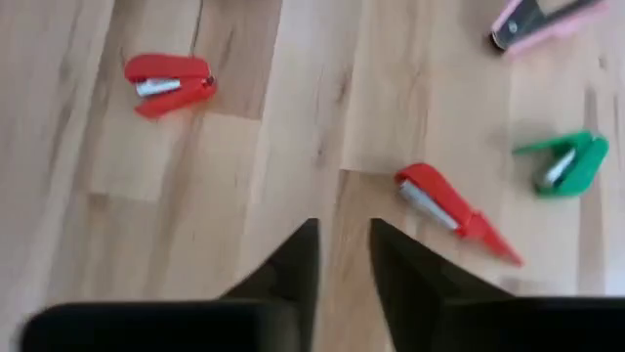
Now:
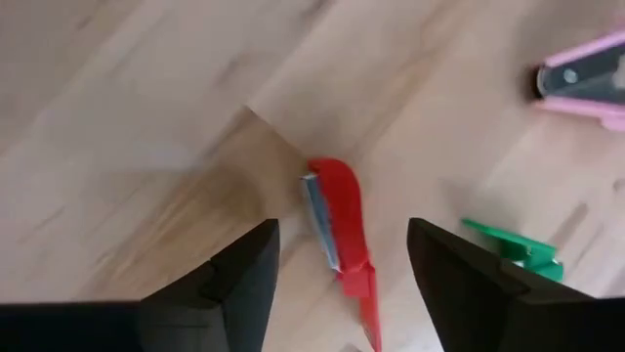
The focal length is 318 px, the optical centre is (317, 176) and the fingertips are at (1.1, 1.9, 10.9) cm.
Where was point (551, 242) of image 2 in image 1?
[585, 126]
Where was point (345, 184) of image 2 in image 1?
[428, 172]
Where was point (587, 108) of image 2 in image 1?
[538, 35]
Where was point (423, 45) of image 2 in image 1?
[414, 68]
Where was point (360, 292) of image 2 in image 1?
[483, 231]
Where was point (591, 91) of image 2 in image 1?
[533, 25]
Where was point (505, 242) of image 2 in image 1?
[553, 146]
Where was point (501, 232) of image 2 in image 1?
[543, 141]
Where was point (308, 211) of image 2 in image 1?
[416, 205]
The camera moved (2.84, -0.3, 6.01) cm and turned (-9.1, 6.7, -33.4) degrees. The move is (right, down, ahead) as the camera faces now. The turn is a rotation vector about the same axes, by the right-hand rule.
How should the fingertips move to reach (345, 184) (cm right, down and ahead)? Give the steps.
Match in image 1: (428, 172)
Lens distortion: small
Corrected for the turn = (428, 172) rotated by (9.1, -6.7, 33.4) degrees = (388, 175)
Shift in x = 388 − 345 = 43 px
Pixels from centre = 388 − 317 = 71 px
Depth = (focal length × move right − pixels from centre × move ahead) ÷ shift = (318 × 2.84 − 71 × 6.01) ÷ 43 = (903.12 − 426.71) ÷ 43 = 476.41 ÷ 43 = 11.1 cm
Right of the camera = (x − centre x) × depth ÷ focal length = (345 − 317) × 11.1 ÷ 318 = 1.0 cm
Down from the camera = (y − centre y) × depth ÷ focal length = (184 − 176) × 11.1 ÷ 318 = 0.3 cm
From the fingertips = (right, down, depth) − fingertips = (1.0, 0.3, 11.1) − (1.1, 1.9, 10.9) = (-0.1, -1.6, 0.2) cm
Between the fingers? maybe
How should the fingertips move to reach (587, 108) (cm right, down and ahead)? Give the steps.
Match in image 1: (538, 35)
Lens distortion: small
Corrected for the turn = (538, 35) rotated by (9.1, -6.7, 33.4) degrees = (549, 123)
Shift in x = 549 − 587 = -38 px
Pixels from centre = 549 − 317 = 232 px
Depth = (focal length × move right − pixels from centre × move ahead) ÷ shift = (318 × 2.84 − 232 × 6.01) ÷ (-38) = (903.12 − 1394.32) ÷ (-38) = -491.2 ÷ (-38) = 12.9 cm
Right of the camera = (x − centre x) × depth ÷ focal length = (587 − 317) × 12.9 ÷ 318 = 11.0 cm
Down from the camera = (y − centre y) × depth ÷ focal length = (108 − 176) × 12.9 ÷ 318 = -2.8 cm
From the fingertips = (right, down, depth) − fingertips = (11.0, -2.8, 12.9) − (1.1, 1.9, 10.9) = (9.9, -4.7, 2.0) cm
Between the fingers? no
